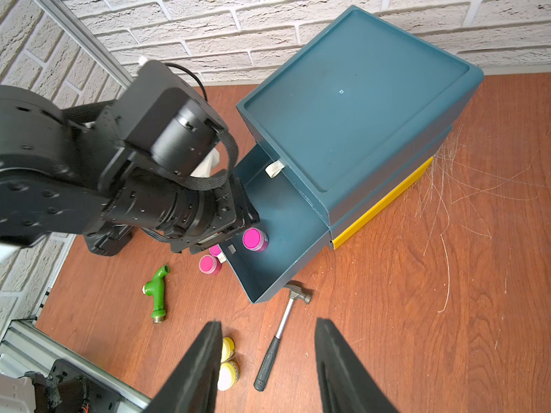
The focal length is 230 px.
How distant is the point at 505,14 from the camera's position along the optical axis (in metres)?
0.383

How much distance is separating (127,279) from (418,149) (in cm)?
60.7

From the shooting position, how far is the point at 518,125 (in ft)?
1.324

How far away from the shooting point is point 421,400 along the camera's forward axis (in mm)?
331

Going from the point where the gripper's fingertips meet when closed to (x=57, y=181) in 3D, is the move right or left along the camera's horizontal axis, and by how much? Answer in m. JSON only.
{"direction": "left", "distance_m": 0.131}

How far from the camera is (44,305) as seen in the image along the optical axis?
0.573 metres

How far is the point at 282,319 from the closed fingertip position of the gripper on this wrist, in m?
0.339

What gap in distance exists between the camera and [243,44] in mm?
549

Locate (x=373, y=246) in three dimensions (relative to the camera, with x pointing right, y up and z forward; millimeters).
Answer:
(169, -64, 408)

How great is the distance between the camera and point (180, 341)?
450 millimetres

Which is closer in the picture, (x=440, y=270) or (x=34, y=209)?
(x=34, y=209)

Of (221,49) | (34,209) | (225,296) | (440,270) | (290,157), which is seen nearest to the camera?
(34,209)

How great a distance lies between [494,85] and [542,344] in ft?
1.311

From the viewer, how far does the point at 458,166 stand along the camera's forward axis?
0.410 meters

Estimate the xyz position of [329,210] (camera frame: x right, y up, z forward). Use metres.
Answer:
(0.052, -0.003, 0.230)

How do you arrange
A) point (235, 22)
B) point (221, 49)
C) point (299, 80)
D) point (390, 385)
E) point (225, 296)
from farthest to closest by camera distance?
point (221, 49) → point (235, 22) → point (225, 296) → point (390, 385) → point (299, 80)

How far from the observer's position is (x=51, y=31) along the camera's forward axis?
0.577 m

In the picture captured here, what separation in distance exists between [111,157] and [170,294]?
1.330 ft

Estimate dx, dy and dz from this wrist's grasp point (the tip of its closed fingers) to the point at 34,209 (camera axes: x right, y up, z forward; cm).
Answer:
(-14.4, 4.7, 4.0)

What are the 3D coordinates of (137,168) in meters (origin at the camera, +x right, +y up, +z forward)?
(-0.107, 0.027, 0.176)

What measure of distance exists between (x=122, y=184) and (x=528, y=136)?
0.586m

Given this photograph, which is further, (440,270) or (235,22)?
(235,22)

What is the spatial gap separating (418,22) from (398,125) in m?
0.327

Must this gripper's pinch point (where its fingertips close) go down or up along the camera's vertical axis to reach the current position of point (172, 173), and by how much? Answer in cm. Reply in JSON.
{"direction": "up", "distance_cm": 7.4}

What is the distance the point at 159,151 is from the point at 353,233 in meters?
0.324

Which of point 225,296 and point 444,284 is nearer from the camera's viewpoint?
point 444,284

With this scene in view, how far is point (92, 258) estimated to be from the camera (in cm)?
57.5
